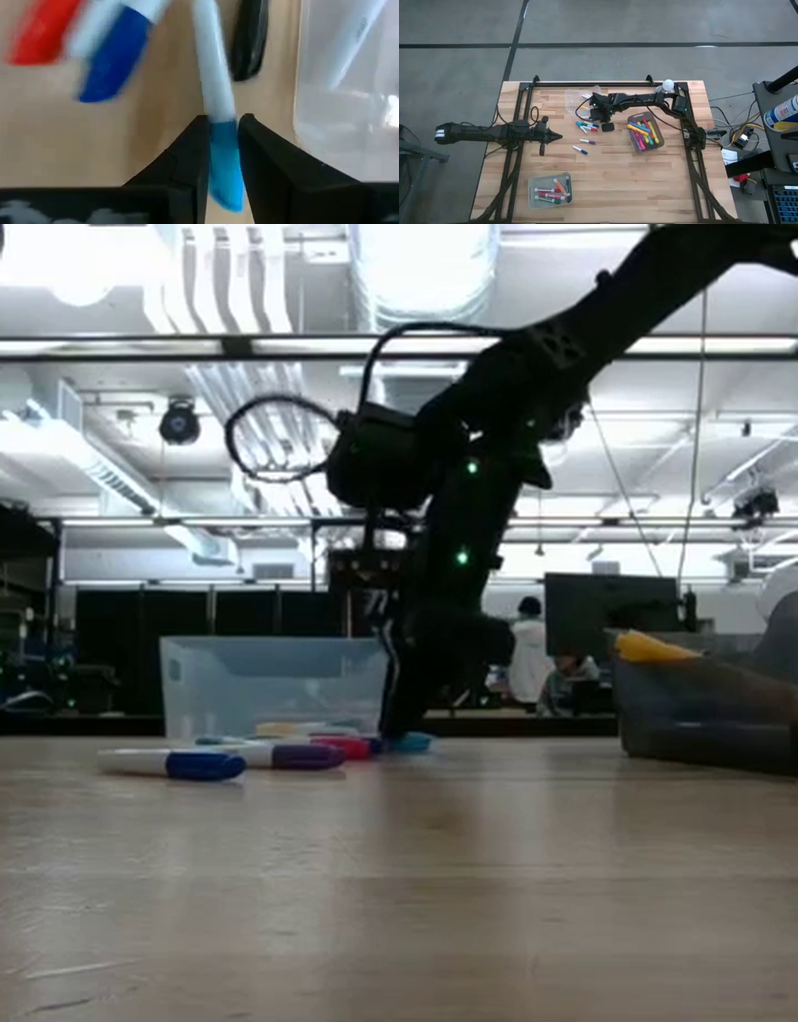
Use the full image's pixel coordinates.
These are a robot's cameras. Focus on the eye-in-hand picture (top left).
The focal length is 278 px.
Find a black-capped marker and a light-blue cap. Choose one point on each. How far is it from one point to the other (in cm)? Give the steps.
Black-capped marker: at (251, 39), depth ≈ 10.8 cm
Light-blue cap: at (225, 162), depth ≈ 10.4 cm
Difference in the image plane ≈ 4.8 cm
Depth difference = 10.8 − 10.4 = 0.4 cm
Distance = √(difference in the image plane² + depth difference²) = √(4.8² + 0.4²) = 4.8 cm
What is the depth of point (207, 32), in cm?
10.5
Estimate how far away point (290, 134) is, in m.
0.13
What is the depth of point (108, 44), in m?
0.10
